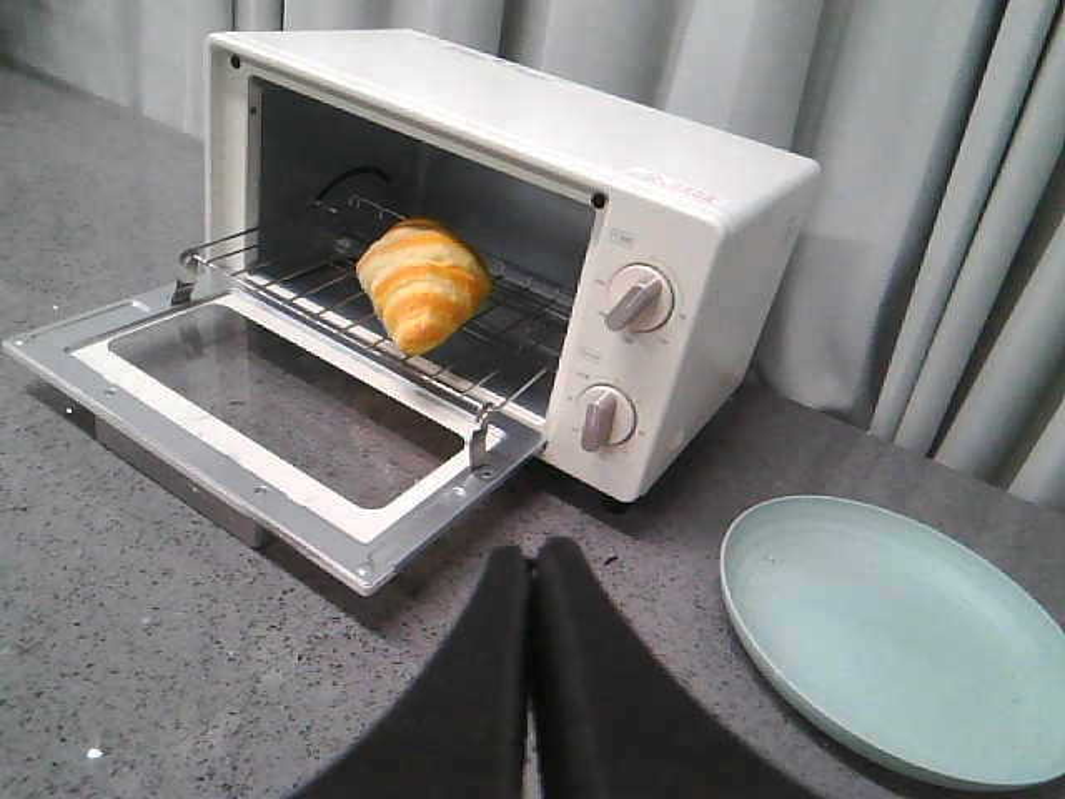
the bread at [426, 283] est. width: 7.2 centimetres
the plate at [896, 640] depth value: 46.0 centimetres
